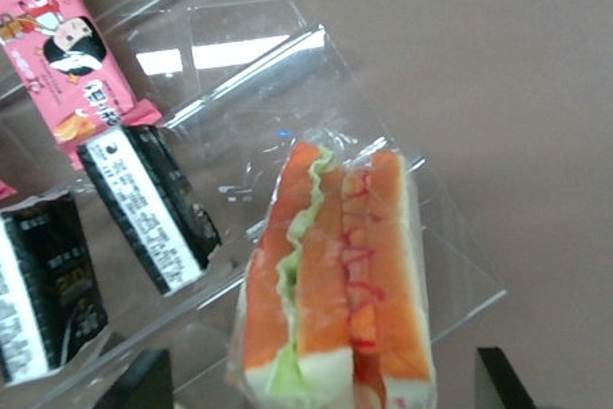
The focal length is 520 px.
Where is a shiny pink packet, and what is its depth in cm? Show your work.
Pixel: (34, 10)
Opposite edges: (20, 75), (95, 28)
Size in the image = sqrt((95 - 20)^2 + (75 - 28)^2) = 89 px
Physical size: about 4.9 cm
Depth = focal length * physical size / size in the image = 520 * 4.9 / 89 = 28.6 cm
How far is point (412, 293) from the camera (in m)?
0.14
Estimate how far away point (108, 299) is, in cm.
35.7
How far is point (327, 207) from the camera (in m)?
0.18
